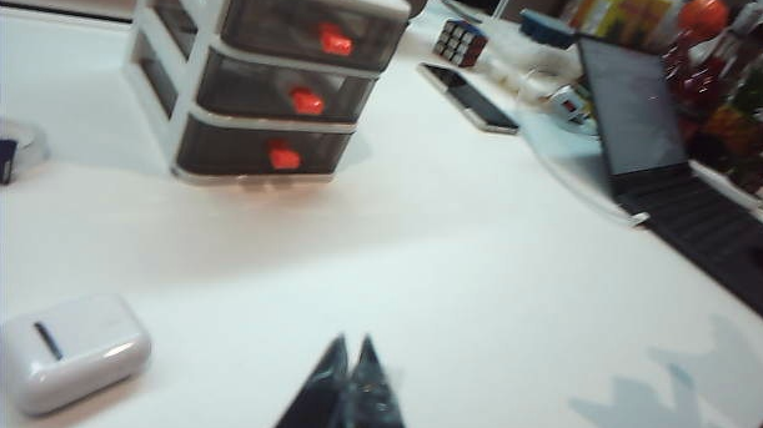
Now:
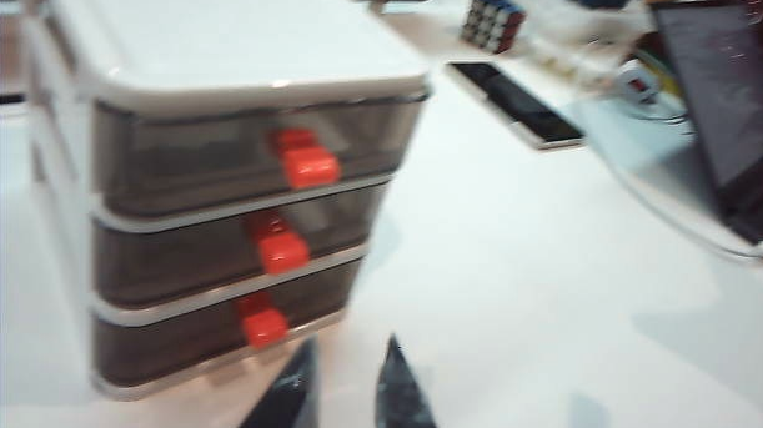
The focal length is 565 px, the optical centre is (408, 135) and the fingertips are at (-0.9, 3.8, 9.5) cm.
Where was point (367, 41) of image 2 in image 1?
out of view
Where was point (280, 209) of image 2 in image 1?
[310, 77]
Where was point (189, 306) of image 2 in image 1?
[247, 124]
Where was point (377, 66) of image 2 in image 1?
[382, 0]
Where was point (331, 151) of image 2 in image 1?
[349, 37]
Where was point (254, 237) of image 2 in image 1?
[290, 92]
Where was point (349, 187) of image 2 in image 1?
[353, 74]
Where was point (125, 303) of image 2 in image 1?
[213, 110]
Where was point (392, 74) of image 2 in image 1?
[390, 6]
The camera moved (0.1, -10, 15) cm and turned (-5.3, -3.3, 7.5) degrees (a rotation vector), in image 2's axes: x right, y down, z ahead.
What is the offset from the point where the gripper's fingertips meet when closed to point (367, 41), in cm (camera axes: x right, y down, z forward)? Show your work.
Same point in image 1: out of view, so can't triangulate
Depth ≈ 25.0 cm
Right of the camera = (x − centre x) × depth / focal length = (367 − 408) × 25.0 / 565 = -1.8 cm
Down from the camera = (y − centre y) × depth / focal length = (41 − 135) × 25.0 / 565 = -4.2 cm
Offset = (right, down, depth) − fingertips = (-1.8, -4.2, 25.0) − (-0.9, 3.8, 9.5) = (-0.9, -8.0, 15.5) cm
Between the fingers? no
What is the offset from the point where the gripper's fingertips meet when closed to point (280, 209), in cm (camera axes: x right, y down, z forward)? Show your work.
Same point in image 1: (310, 77)
Lens distortion: small
Without the rotation = (310, 77) rotated by (5.3, 3.3, -7.5) degrees = (332, 36)
Parallax in y = 36 − 209 = -173 px
Pixels from centre = 36 − 135 = -99 px
Depth = (focal length × move down − pixels from centre × move ahead) / parallax = (565 × (-10) − (-99) × 15) / (-173) = (-5650 − (-1485)) / (-173) = -4165 / (-173) = 24.1 cm
Right of the camera = (x − centre x) × depth / focal length = (280 − 408) × 24.1 / 565 = -5.5 cm
Down from the camera = (y − centre y) × depth / focal length = (209 − 135) × 24.1 / 565 = 3.2 cm
Offset = (right, down, depth) − fingertips = (-5.5, 3.2, 24.1) − (-0.9, 3.8, 9.5) = (-4.6, -0.6, 14.6) cm
Between the fingers? no
